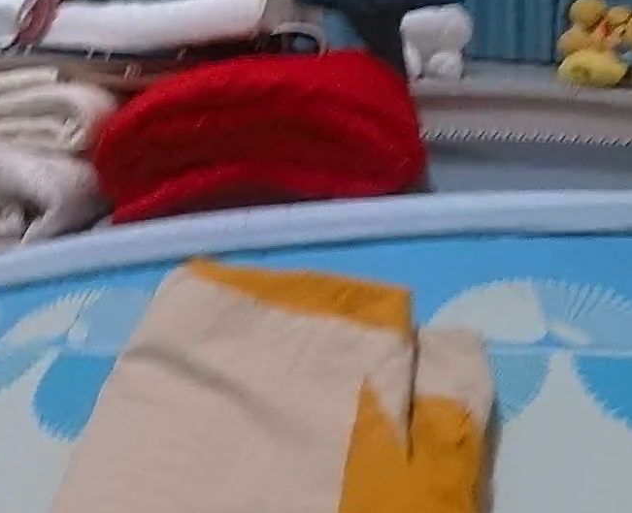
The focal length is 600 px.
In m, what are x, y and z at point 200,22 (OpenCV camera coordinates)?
(-0.221, -0.419, 1.001)

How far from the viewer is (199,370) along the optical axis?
440 mm

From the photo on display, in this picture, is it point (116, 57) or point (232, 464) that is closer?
point (232, 464)

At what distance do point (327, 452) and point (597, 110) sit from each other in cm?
123.5

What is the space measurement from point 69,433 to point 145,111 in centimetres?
57.8

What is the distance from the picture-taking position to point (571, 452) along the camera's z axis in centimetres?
41.4

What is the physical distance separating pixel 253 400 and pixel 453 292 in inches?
13.66

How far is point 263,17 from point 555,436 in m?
0.84

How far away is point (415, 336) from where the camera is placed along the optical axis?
0.48 metres

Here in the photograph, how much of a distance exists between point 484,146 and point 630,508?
1058 mm

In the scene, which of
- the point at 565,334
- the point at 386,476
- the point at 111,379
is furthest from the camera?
the point at 565,334

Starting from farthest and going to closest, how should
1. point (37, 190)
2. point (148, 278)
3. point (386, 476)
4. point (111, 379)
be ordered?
1. point (37, 190)
2. point (148, 278)
3. point (111, 379)
4. point (386, 476)

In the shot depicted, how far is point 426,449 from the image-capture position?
366 millimetres

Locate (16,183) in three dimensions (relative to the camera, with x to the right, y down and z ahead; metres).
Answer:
(-0.551, -0.162, 1.003)

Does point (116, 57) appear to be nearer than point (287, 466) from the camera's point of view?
No

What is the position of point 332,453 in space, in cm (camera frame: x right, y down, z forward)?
(0.8, 12.0, 35.6)

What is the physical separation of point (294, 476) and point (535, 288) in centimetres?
43.7

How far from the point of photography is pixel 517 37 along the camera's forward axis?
1871 mm

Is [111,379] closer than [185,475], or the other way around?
[185,475]

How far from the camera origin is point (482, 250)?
78.3 cm

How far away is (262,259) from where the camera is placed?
842 mm

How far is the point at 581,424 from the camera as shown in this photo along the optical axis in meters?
0.44

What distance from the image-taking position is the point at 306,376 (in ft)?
1.39
